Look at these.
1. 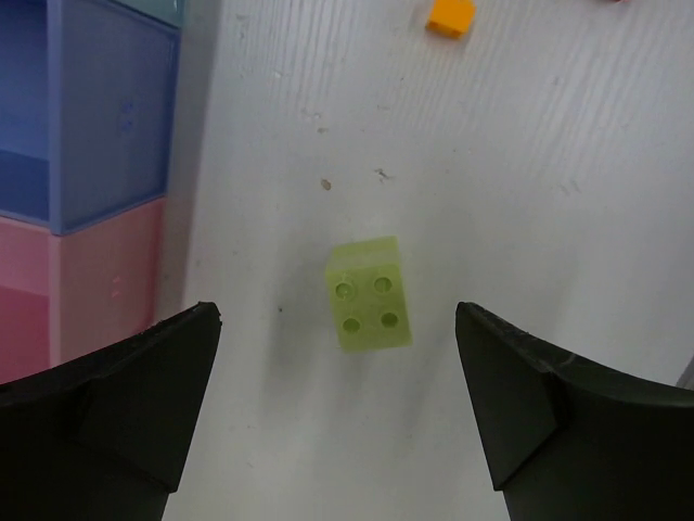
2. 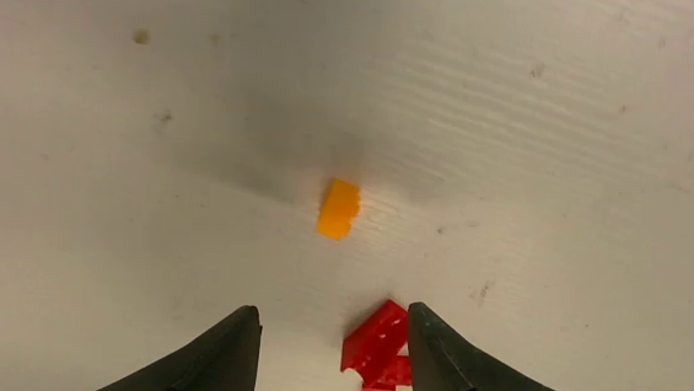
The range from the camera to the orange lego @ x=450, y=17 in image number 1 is 163 millimetres.
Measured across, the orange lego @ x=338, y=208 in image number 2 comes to 14 millimetres.
